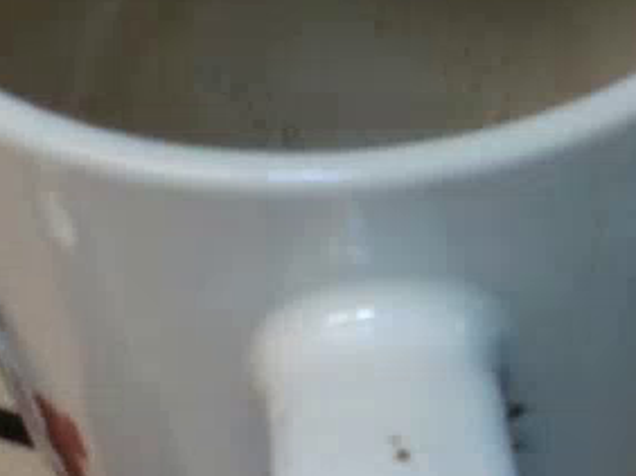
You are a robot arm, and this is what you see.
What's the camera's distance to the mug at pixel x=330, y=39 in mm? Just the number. 170
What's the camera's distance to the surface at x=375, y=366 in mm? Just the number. 94
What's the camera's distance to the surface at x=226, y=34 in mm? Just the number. 167
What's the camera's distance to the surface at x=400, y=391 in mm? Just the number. 93
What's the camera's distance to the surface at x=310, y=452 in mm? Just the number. 90
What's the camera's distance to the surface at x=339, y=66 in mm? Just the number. 172
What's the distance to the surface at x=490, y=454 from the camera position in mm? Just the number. 89
